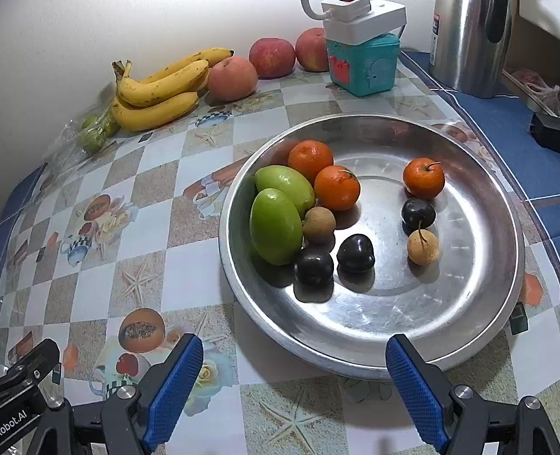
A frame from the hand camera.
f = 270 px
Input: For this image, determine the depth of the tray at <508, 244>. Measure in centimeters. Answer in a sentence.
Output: Measured from the camera, the tray at <508, 244> is 14.8 cm away.
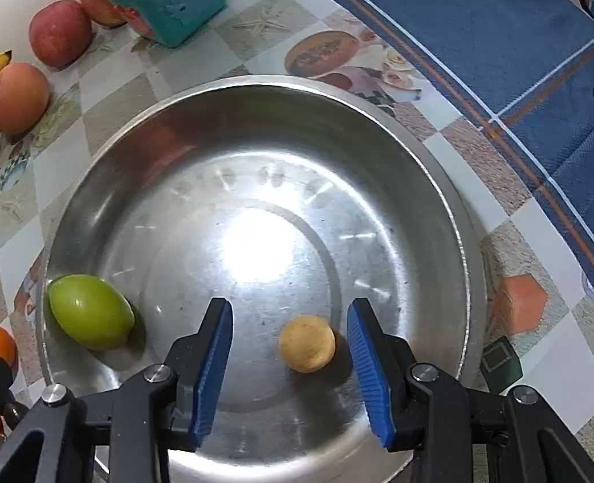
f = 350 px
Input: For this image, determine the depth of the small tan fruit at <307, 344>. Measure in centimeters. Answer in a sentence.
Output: Measured from the camera, the small tan fruit at <307, 344> is 14.6 cm away.
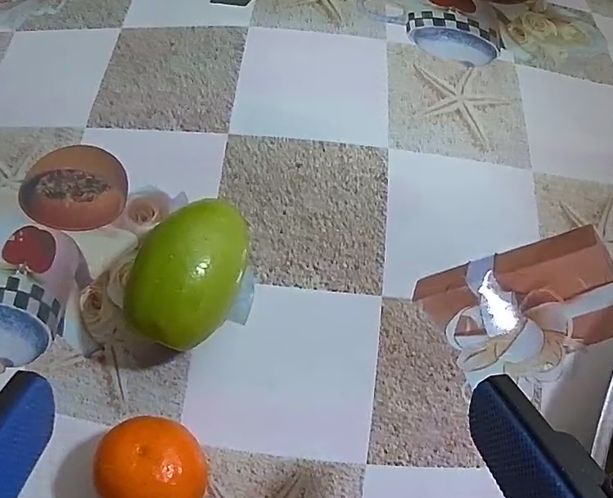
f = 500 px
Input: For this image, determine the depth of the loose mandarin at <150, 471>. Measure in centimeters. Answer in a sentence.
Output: Measured from the camera, the loose mandarin at <150, 471> is 13.4 cm away.
